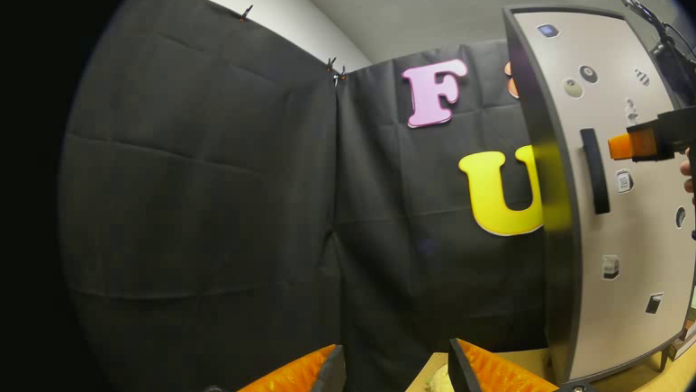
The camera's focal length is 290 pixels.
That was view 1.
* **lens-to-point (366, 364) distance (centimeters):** 107.7
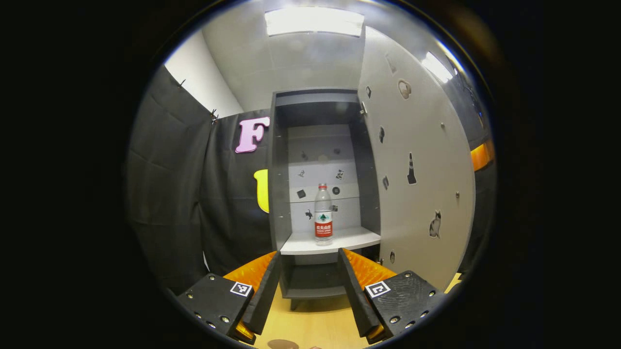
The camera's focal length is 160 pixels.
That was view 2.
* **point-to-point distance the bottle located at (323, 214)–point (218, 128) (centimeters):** 135.6
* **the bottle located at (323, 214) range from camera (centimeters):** 47.5
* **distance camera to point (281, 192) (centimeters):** 60.3
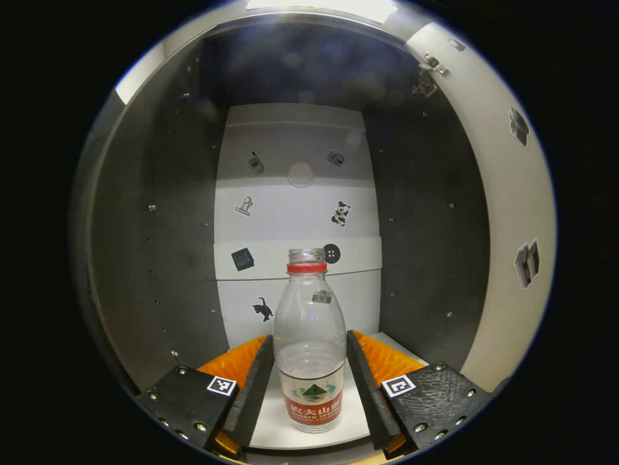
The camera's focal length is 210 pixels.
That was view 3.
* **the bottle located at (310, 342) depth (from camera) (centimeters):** 12.0
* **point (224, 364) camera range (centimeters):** 9.5
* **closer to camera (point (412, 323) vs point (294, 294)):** point (294, 294)
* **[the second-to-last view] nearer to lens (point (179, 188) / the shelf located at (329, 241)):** shelf located at (329, 241)
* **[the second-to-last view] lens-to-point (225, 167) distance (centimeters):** 109.4
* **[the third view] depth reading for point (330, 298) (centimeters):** 13.5
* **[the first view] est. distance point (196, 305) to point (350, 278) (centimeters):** 63.7
